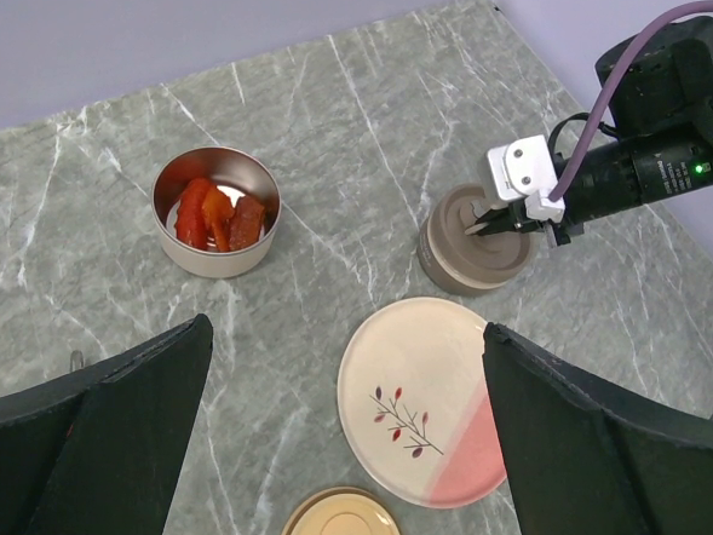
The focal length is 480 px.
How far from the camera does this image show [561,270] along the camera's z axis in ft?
1.995

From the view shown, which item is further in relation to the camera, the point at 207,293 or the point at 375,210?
the point at 375,210

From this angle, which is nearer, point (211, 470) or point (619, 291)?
point (211, 470)

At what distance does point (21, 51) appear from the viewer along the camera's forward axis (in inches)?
16.92

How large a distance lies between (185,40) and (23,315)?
330mm

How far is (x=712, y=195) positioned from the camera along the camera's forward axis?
0.707 m

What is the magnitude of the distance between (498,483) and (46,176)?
0.535m

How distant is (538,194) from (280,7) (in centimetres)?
42.1

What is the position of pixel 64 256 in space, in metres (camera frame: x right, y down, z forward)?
(-0.270, -0.011, 0.441)

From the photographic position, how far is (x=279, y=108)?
0.580 m

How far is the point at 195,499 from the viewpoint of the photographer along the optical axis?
39.3cm

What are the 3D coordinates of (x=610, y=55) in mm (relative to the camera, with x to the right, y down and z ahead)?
(178, -148, 327)

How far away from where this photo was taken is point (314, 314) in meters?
0.488

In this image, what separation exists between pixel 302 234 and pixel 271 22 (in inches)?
10.77

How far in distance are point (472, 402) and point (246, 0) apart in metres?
0.505

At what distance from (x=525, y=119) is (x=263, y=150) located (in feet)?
1.326

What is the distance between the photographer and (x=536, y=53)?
32.76 inches

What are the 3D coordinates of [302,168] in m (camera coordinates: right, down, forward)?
(-0.063, -0.115, 0.555)

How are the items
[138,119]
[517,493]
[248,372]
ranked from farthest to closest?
[138,119] > [248,372] > [517,493]

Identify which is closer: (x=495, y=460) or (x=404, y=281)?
(x=495, y=460)

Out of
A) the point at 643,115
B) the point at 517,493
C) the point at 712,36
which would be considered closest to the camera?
the point at 517,493

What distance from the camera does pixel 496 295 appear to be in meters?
0.563

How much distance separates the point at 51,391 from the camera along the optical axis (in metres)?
0.088
